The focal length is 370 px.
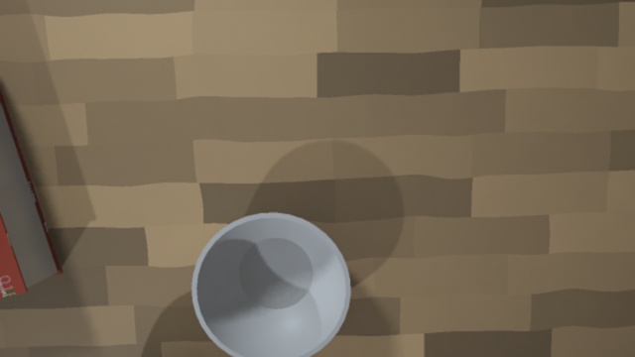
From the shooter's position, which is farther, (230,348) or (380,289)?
(380,289)

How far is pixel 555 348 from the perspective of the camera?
0.266 m

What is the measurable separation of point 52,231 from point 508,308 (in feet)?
1.057

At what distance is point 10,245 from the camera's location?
22.0 cm

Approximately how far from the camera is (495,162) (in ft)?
0.829

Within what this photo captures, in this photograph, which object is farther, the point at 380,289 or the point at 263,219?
the point at 380,289

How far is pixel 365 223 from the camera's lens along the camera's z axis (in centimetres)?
25.5

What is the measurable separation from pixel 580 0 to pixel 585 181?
121 millimetres

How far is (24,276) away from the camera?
0.227m

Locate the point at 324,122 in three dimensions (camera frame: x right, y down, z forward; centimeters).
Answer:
(0.5, -3.8, 24.8)

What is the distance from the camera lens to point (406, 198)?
254mm

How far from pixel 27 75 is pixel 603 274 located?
0.416 meters

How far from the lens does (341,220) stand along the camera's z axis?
25.5cm

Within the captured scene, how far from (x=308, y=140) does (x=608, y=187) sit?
0.691ft

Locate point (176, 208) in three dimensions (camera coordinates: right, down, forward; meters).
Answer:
(-0.096, 0.021, 0.252)

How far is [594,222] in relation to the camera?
10.15 inches
